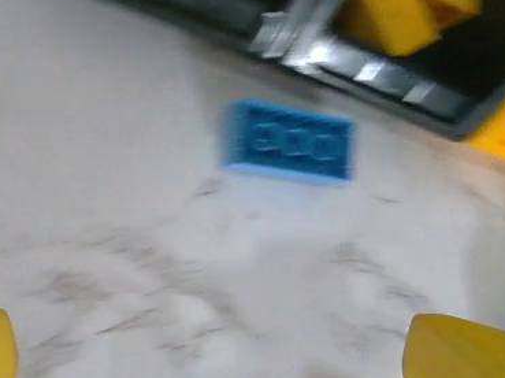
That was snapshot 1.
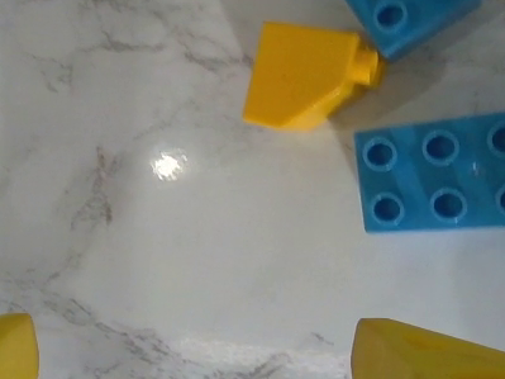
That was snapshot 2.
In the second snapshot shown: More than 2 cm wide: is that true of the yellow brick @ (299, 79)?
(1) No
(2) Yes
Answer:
(2)
